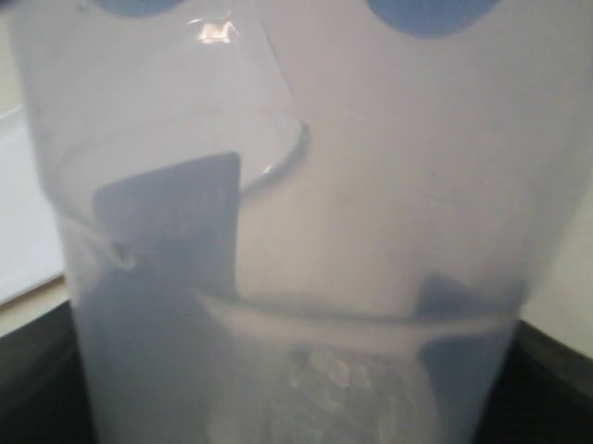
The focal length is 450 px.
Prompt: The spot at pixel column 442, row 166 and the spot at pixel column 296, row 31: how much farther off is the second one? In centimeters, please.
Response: 4.3

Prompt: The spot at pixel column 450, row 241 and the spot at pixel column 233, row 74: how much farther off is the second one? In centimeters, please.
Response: 6.1

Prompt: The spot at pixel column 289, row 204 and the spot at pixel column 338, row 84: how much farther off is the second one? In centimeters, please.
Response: 4.0

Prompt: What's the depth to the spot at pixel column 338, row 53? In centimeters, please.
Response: 29.8

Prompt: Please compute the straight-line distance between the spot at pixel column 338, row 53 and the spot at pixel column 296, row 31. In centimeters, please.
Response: 3.3

